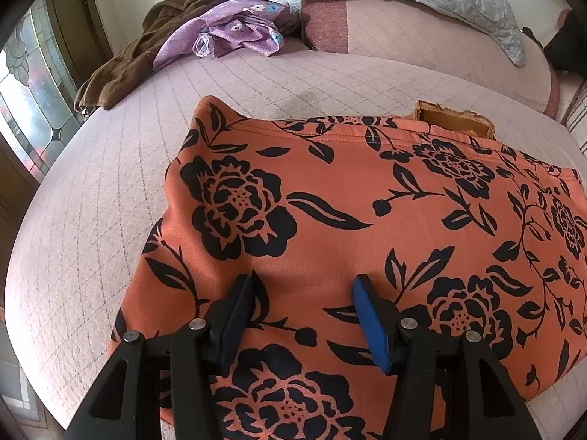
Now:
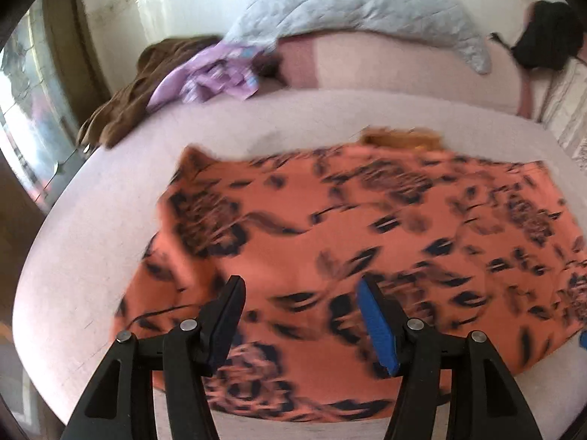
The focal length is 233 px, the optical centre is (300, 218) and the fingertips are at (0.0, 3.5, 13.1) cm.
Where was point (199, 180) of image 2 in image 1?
[220, 143]
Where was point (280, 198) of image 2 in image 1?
[330, 176]
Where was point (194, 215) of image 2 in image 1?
[216, 192]
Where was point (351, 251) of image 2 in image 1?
[423, 251]
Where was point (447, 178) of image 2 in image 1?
[503, 171]
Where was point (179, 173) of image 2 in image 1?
[194, 134]
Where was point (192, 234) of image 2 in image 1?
[216, 220]
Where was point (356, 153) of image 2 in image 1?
[412, 127]
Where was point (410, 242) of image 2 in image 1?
[482, 243]
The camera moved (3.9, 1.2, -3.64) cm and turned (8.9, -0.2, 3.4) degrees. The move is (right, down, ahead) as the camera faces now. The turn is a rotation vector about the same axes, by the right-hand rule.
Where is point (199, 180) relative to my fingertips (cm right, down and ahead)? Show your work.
Same point in image 1: (220, 143)
Lens distortion: too large to triangulate
Estimated depth ≈ 19.8 cm
Right of the camera ≈ -9.3 cm
Down from the camera ≈ -3.6 cm
Offset = (right, down, depth) - fingertips = (-9.3, -3.6, 19.8) - (0.0, 3.5, 13.1) = (-9.3, -7.1, 6.7) cm
Would the fingertips close on that exact spot? no
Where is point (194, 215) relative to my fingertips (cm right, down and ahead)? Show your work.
Same point in image 1: (216, 192)
Lens distortion: too large to triangulate
Estimated depth ≈ 17.1 cm
Right of the camera ≈ -8.4 cm
Down from the camera ≈ -0.3 cm
Offset = (right, down, depth) - fingertips = (-8.4, -0.3, 17.1) - (0.0, 3.5, 13.1) = (-8.4, -3.8, 4.0) cm
Would the fingertips close on that exact spot? no
